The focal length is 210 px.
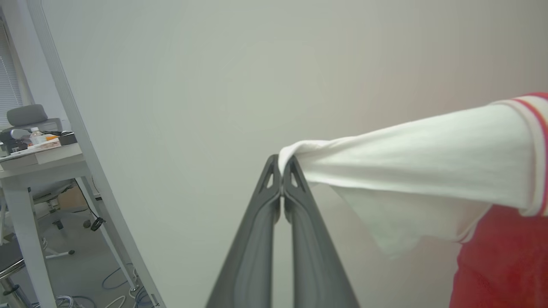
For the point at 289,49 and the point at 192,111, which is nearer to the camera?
the point at 289,49

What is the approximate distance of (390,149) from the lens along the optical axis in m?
0.114

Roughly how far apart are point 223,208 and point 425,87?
0.355 metres

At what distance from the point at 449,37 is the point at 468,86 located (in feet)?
0.229

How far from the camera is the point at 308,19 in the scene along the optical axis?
0.285 m

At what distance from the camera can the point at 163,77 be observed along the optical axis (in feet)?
0.980

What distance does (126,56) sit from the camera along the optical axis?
0.946 feet

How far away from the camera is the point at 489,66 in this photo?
28.5cm

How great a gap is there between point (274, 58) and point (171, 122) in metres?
0.187

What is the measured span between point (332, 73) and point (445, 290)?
16.95 inches

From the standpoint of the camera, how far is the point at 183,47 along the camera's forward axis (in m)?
0.289

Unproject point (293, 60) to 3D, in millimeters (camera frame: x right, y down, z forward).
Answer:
(28, -118, 284)

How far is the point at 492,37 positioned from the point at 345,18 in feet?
0.718

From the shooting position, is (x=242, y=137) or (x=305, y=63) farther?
(x=242, y=137)

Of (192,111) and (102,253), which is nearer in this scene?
(192,111)

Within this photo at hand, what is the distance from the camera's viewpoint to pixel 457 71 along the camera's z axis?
26.4 centimetres

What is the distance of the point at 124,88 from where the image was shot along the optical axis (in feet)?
0.978

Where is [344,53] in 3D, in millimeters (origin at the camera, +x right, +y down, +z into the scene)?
(94, -122, 272)

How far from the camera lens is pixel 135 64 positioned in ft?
0.954

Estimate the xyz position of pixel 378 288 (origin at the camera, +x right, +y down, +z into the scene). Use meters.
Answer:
(0.182, 0.245, 0.350)

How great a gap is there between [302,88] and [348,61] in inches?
2.68
